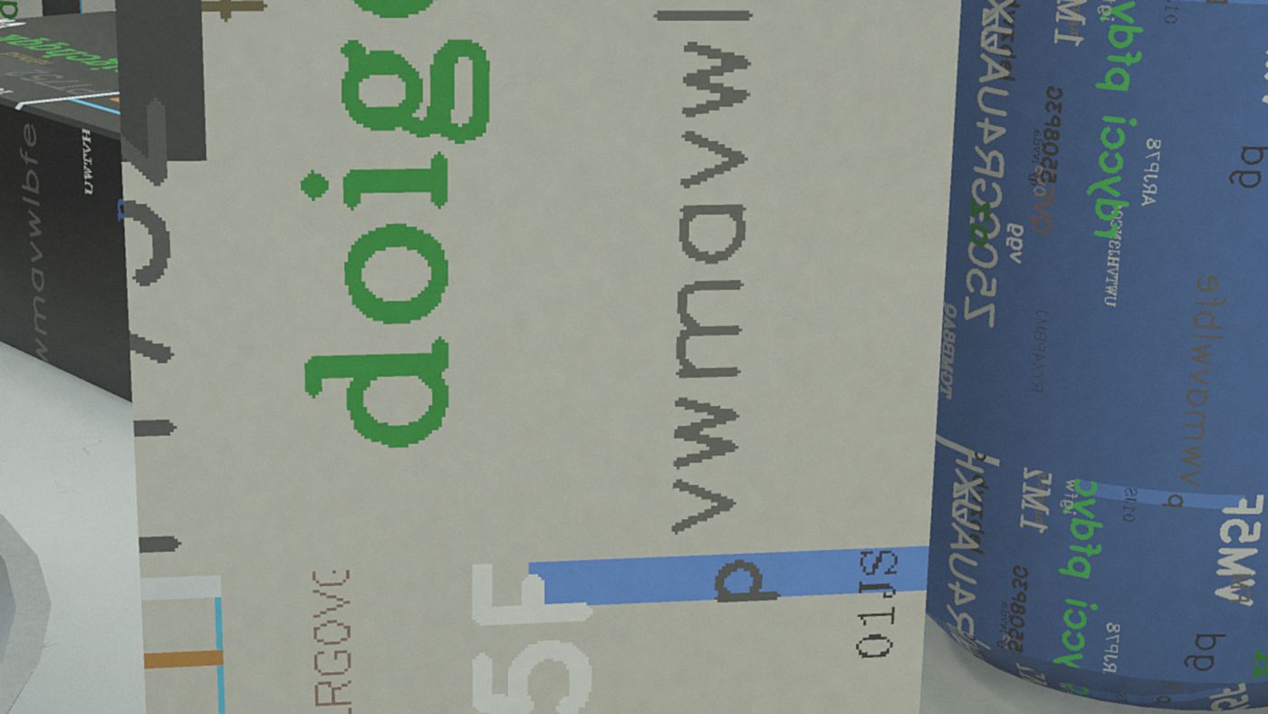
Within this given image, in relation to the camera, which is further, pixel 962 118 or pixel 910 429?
pixel 962 118

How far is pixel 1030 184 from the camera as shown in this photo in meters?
0.24

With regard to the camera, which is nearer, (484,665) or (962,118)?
(484,665)

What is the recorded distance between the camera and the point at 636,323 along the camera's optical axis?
183 mm

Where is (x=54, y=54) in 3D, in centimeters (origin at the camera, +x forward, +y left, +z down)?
(41.0, 10.4, -5.4)

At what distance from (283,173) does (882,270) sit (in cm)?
4.9

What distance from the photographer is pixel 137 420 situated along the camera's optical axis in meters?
0.18

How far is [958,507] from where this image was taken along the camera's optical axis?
0.25m

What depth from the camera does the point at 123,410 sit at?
34.7 cm

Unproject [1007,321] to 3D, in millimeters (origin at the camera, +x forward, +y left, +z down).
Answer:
(243, -40, -4)

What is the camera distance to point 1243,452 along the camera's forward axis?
0.24 meters

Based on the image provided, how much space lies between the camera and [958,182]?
24.6 cm

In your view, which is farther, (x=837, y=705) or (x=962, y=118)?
(x=962, y=118)

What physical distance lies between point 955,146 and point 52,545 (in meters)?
0.13

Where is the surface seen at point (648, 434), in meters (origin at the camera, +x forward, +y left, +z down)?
(0.186, -0.001, 0.006)

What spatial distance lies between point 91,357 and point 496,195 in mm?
194

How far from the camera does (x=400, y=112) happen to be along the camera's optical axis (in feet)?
0.58

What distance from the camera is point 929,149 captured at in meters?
0.18

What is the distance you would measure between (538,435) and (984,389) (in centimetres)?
7.7

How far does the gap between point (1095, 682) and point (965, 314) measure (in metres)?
0.04

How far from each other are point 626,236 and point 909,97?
0.082 feet
